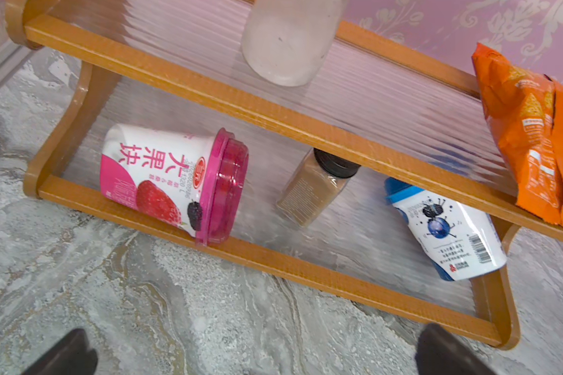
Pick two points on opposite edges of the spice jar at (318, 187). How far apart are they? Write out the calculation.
Actual span ≈ 4.1 cm
Edges: (295, 170), (333, 199)
Span in the image = √((333 − 295)² + (199 − 170)²) = 48 px
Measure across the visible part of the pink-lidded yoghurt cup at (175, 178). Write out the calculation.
Actual span ≈ 11.7 cm
Edges: (101, 164), (241, 192)
Span in the image = √((241 − 101)² + (192 − 164)²) = 143 px
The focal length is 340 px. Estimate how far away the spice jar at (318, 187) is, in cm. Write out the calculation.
Depth = focal length × actual span ÷ span in the image = 340 × 4.1 ÷ 48 = 29.0 cm
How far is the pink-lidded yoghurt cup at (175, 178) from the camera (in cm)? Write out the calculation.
Depth = focal length × actual span ÷ span in the image = 340 × 11.7 ÷ 143 = 27.8 cm
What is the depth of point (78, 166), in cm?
33.0
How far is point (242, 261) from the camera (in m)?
0.311
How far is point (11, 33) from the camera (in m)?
0.207
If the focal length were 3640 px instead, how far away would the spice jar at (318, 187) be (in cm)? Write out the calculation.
Depth = focal length × actual span ÷ span in the image = 3640 × 4.1 ÷ 48 = 310.9 cm
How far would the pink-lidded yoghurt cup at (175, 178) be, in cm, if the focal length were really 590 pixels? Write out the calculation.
Depth = focal length × actual span ÷ span in the image = 590 × 11.7 ÷ 143 = 48.3 cm
